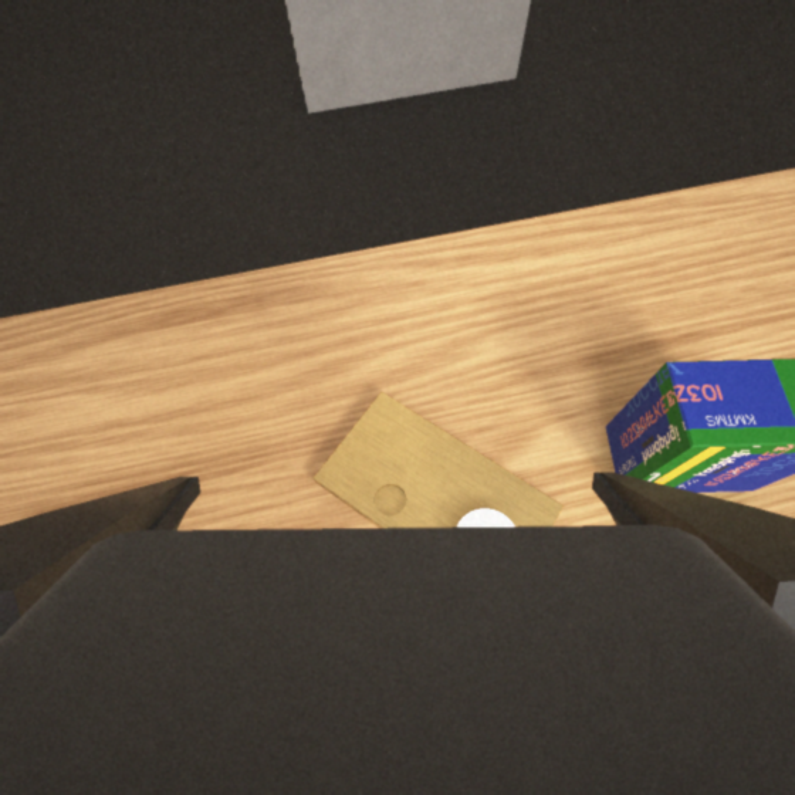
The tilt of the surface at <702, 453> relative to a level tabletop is 89°.
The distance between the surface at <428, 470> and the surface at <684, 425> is 4.5 in.
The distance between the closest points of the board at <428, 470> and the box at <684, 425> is 1.2 in.
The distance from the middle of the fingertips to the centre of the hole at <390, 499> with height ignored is 1.0 in.
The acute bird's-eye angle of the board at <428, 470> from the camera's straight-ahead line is 52°.
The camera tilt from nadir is 25°.
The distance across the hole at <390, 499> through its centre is 0.6 in.
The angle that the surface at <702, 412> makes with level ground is 0°.
